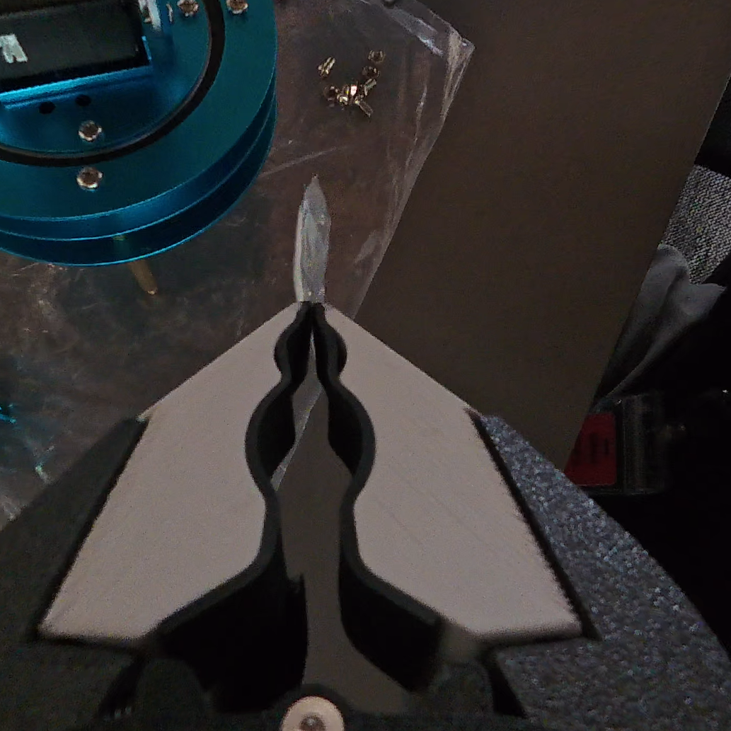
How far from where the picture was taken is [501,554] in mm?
74

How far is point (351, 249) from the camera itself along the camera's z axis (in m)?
0.235

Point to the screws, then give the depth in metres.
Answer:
(351, 85), 0.253 metres

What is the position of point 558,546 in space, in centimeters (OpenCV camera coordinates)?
(2.4, 2.3, 7.6)

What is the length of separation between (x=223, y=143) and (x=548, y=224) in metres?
0.152

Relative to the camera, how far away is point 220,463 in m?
0.085

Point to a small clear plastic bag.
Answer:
(315, 228)

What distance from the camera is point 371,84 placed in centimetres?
25.6

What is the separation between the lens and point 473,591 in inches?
2.73

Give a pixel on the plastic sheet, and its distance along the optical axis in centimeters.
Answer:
(52, 345), 20.5 centimeters

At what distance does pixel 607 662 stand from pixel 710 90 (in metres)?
0.307

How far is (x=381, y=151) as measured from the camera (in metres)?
0.249

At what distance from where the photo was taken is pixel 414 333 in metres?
0.230

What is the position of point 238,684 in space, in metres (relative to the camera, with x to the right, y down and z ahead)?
(-0.043, 0.106, 0.187)

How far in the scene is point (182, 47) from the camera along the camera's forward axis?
0.161m
